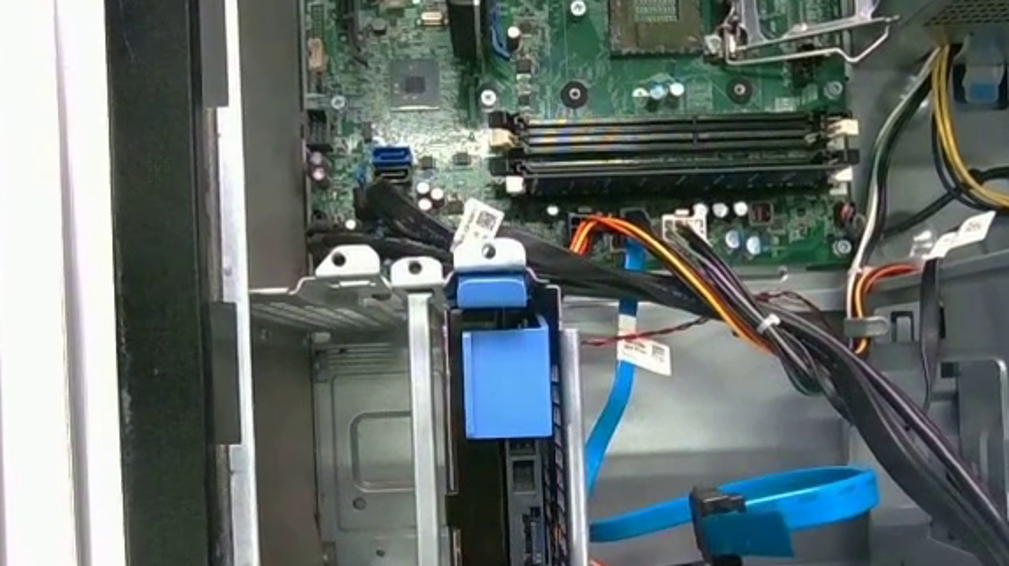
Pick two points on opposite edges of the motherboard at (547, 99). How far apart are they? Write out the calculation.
Actual size ≈ 24.4 cm
Edge pixels: (306, 99), (844, 99)
Size in the image = 844 − 306 = 538 px
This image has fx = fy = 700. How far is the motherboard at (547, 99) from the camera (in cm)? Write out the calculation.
Depth = focal length × actual size / size in the image = 700 × 24.4 / 538 = 31.7 cm
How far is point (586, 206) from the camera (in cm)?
30.6
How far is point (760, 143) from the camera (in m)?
0.306
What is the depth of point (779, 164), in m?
0.306
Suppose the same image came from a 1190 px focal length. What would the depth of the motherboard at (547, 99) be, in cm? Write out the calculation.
Depth = focal length × actual size / size in the image = 1190 × 24.4 / 538 = 54.0 cm
